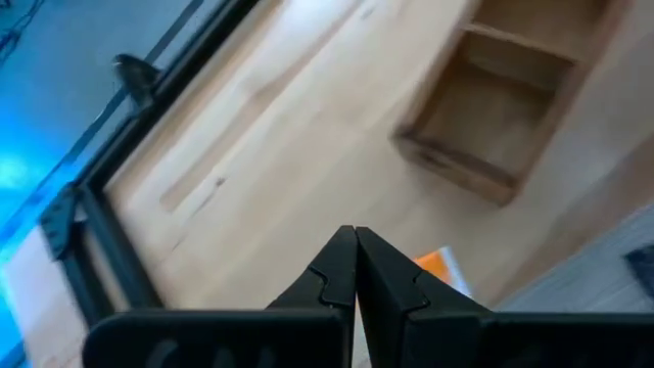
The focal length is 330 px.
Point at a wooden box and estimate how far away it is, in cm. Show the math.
Position in the image: (523, 55)
Opposite edges: (453, 40), (567, 109)
Apparent size = sqrt((567 - 453)**2 + (109 - 40)**2) = 133 px
Real size ~ 8.7 cm
Depth = focal length * real size / apparent size = 330 * 8.7 / 133 = 21.6 cm
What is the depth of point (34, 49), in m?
2.07
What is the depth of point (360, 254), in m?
0.09
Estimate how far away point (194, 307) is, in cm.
29.8
